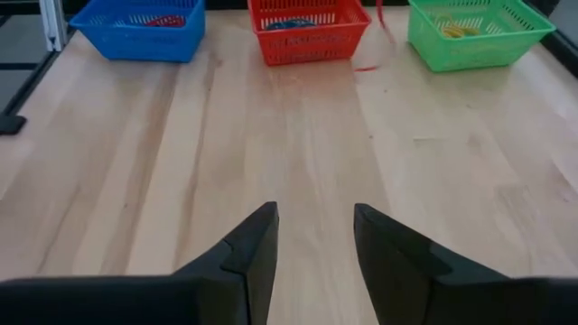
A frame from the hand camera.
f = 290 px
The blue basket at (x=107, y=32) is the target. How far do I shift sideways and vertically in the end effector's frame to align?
Left: 24.6 cm / up: 8.2 cm
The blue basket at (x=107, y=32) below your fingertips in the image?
No
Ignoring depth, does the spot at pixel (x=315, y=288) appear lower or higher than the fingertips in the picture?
Lower
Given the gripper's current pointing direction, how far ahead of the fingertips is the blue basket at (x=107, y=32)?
31.1 cm
